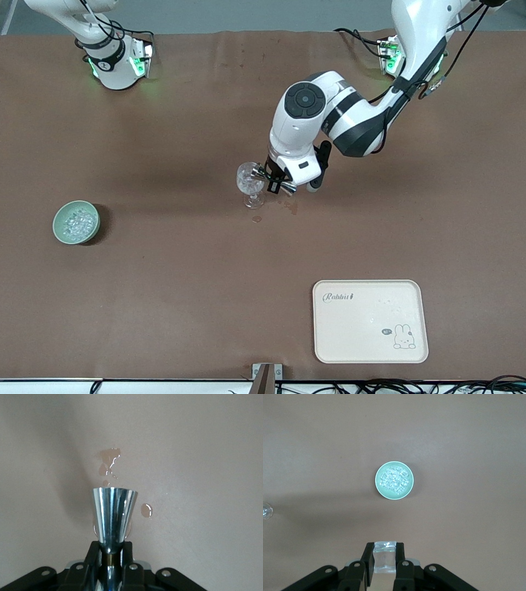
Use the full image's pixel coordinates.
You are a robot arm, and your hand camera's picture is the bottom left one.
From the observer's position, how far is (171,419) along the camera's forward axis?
0.997ft

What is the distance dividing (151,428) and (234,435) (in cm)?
13.9

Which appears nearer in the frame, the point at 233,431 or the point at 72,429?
the point at 72,429

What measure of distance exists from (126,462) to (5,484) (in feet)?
0.681

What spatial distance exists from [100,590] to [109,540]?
3.5 centimetres

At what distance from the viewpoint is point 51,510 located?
33.3 centimetres

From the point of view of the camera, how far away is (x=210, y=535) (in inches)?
14.68

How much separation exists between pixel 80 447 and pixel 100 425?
48 millimetres

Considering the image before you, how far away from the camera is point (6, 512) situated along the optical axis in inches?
12.92

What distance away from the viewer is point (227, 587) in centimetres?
41.4

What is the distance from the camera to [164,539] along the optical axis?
14.48 inches

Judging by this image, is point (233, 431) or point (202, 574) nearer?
point (233, 431)

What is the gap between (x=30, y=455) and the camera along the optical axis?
30.3 cm

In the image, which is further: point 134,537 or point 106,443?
point 134,537

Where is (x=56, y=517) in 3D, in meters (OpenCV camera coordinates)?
(-0.134, 0.045, 0.338)

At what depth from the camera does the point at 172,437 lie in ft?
1.026

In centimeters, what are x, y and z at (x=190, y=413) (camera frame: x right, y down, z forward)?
(9.3, -12.6, 30.3)

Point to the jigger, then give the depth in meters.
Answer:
[113, 510], 0.135 meters
